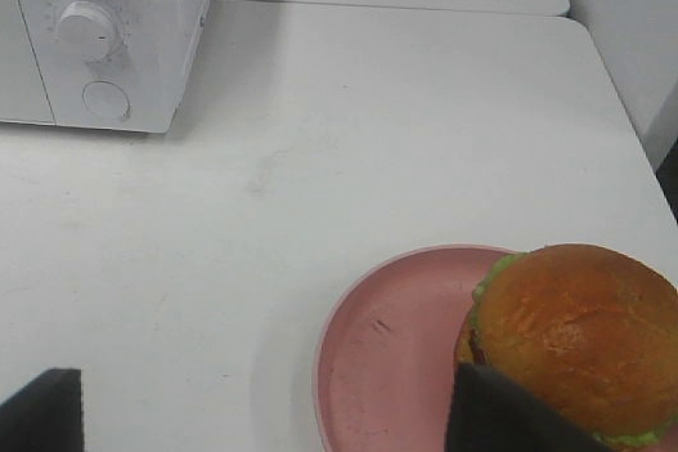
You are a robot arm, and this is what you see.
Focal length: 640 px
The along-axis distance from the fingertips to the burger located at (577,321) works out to 0.155 metres.
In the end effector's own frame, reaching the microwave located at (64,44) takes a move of 0.131 metres left, 0.043 metres up and 0.368 metres forward.
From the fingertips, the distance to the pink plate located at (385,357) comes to 0.290 metres.
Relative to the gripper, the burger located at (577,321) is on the right.
